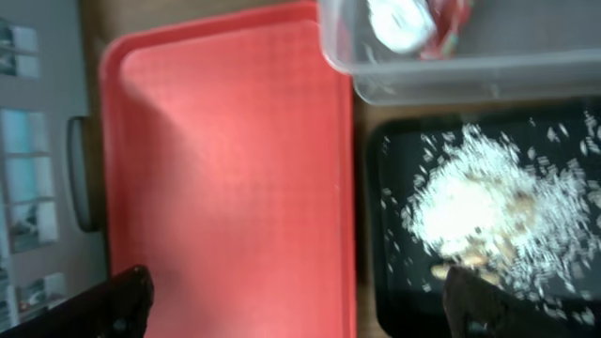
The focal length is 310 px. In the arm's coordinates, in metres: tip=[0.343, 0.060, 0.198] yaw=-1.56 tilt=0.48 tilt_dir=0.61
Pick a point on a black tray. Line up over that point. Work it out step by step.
Black tray: pixel (409, 306)
Going straight down, the gripper lands at: (358, 197)
Error right in the picture: about 0.050 m
Error up in the picture: about -0.102 m
Picture right, in the arm's axes = (cos(yaw), sin(yaw)) = (cos(-1.56), sin(-1.56)) = (0.011, -1.000)
Picture up, in the arm's axes = (-sin(yaw), cos(yaw)) = (1.000, 0.011)
Move = error right * picture right + error up * picture up = 0.050 * (0.011, -1.000) + (-0.102) * (1.000, 0.011) = (-0.101, -0.051) m
Target = tip + move = (0.343, 0.060) + (-0.101, -0.051) = (0.242, 0.009) m
Distance to move = sqrt((-0.101)^2 + (-0.051)^2) = 0.113 m
Lined up before moving (within 0.02 m)? 0.113 >= 0.02, so no
